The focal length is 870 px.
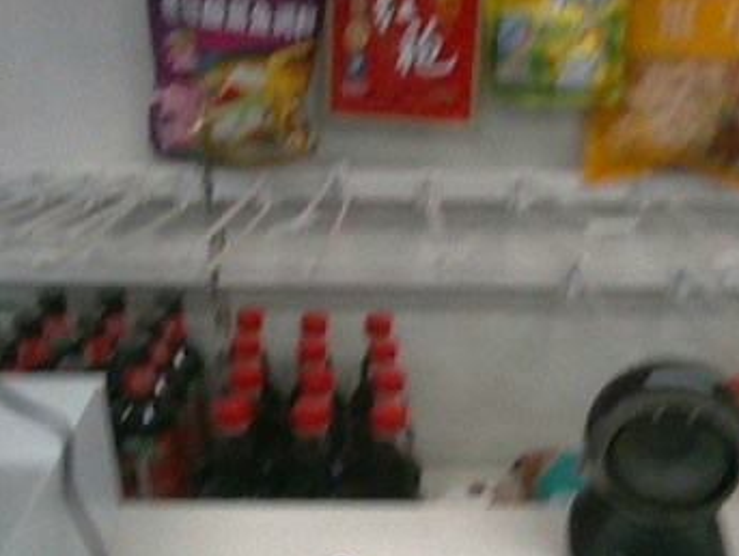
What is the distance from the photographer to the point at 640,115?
898 millimetres

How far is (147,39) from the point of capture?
918 millimetres

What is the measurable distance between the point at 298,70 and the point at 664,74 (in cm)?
36.1

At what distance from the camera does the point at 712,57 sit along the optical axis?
86.6 centimetres

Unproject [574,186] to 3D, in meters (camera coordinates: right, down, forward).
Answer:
(0.221, -0.098, 0.947)

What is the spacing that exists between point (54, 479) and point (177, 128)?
536 mm

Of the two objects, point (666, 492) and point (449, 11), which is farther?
point (449, 11)

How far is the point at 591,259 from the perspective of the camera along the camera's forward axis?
3.237ft

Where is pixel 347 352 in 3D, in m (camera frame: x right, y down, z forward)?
(-0.023, 0.082, 0.948)

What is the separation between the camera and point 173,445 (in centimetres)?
88.8

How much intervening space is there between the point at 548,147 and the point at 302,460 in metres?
0.433

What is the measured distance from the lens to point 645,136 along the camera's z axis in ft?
2.966

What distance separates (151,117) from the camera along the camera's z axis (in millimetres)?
899

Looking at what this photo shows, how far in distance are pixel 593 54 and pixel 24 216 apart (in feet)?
2.026

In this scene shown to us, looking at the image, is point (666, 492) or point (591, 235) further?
point (591, 235)

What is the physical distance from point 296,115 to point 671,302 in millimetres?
485

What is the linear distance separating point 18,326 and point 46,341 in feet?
0.188

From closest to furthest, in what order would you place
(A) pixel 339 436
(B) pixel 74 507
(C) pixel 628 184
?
1. (B) pixel 74 507
2. (A) pixel 339 436
3. (C) pixel 628 184

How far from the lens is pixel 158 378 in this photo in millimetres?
894

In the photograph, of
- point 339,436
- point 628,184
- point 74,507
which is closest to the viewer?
point 74,507

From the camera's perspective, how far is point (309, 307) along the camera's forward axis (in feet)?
3.287

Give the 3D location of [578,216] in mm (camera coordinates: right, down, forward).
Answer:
(232, -67, 972)

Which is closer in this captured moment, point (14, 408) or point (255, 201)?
point (14, 408)
